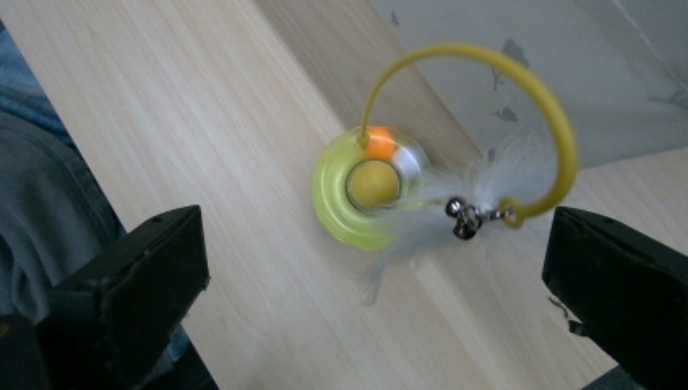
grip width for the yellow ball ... 3 cm.
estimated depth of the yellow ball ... 23 cm.
